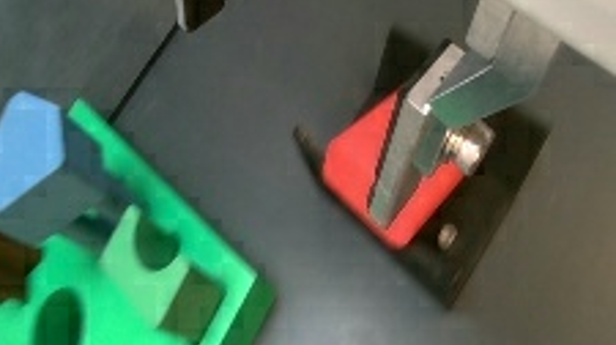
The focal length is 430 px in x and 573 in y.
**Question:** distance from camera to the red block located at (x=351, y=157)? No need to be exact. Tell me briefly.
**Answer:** Estimated at 25 centimeters.

